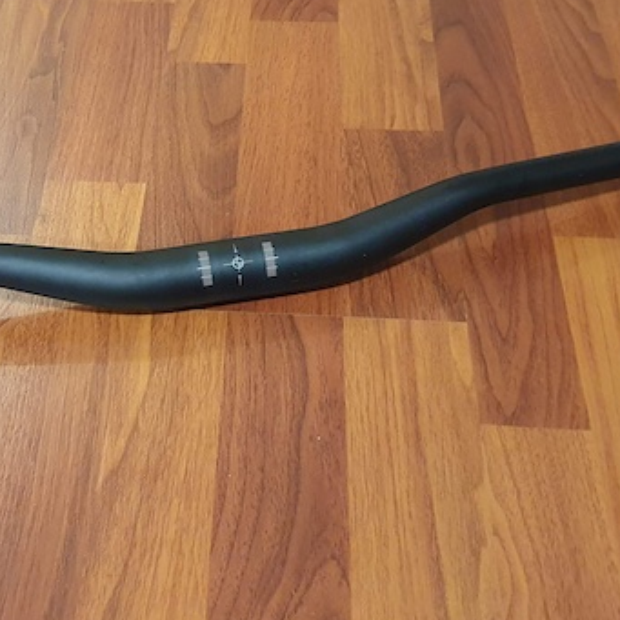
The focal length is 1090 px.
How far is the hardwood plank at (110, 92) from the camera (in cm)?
77.1
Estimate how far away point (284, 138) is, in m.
0.71
